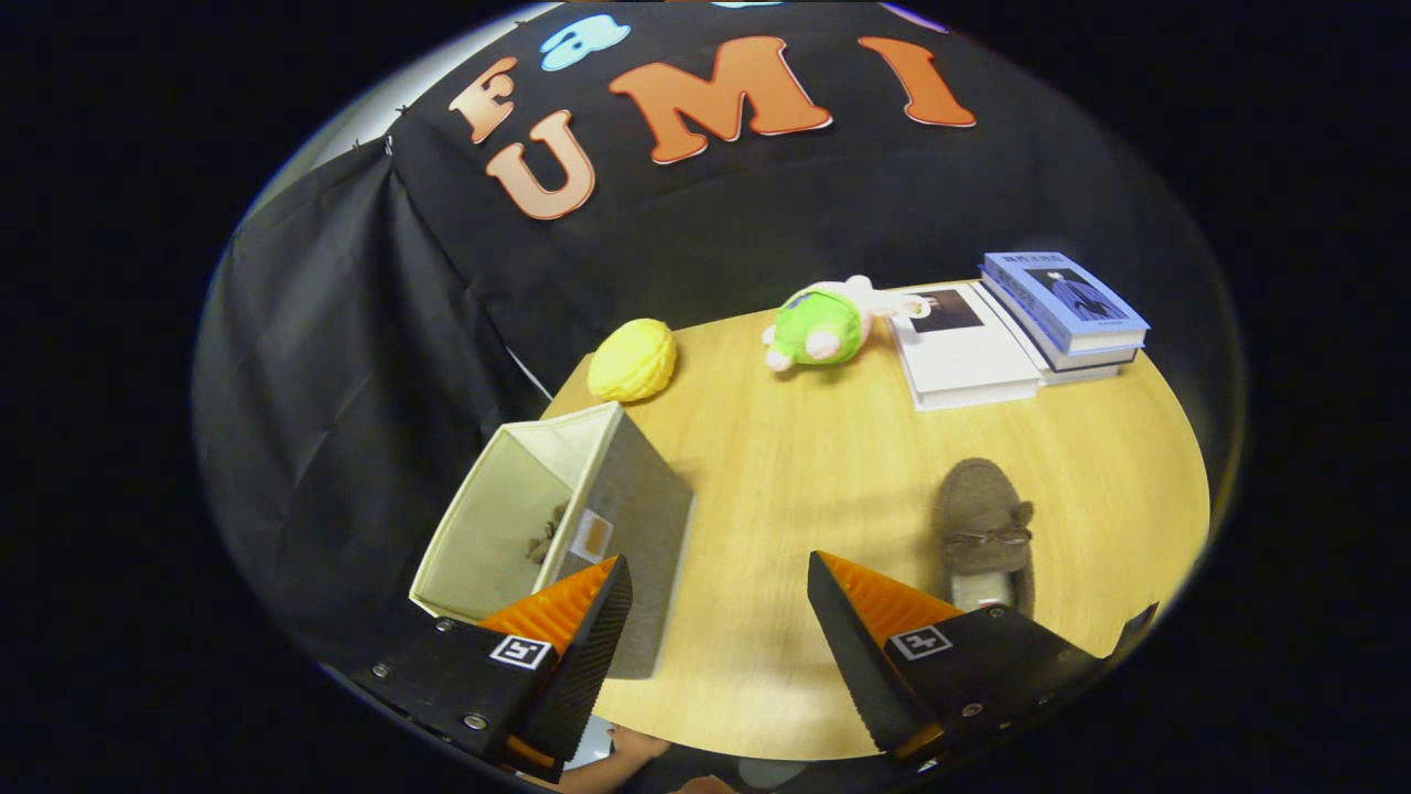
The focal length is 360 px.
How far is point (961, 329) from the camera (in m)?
0.397
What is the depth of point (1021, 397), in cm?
31.7
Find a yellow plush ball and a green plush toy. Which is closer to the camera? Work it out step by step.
Yellow plush ball: at (634, 360), depth ≈ 55.5 cm
Green plush toy: at (820, 329), depth ≈ 40.3 cm
Comparison: 40.3 < 55.5
Closer: green plush toy
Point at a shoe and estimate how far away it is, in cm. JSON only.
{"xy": [982, 511], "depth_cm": 20.4}
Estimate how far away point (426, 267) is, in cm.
70.5
